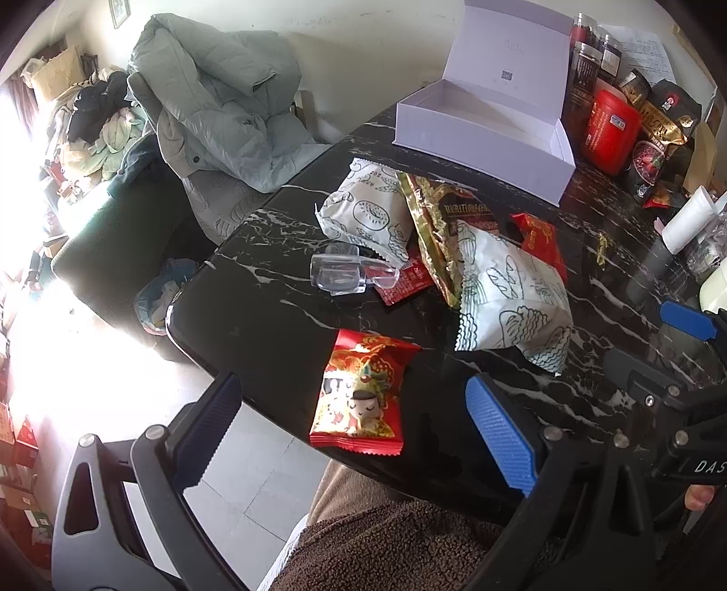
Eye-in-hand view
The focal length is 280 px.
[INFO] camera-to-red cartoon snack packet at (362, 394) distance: 13.4 cm
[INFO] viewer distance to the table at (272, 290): 20.5 cm
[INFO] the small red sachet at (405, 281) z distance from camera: 19.7 cm
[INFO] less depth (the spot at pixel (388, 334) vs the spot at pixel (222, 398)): the spot at pixel (222, 398)
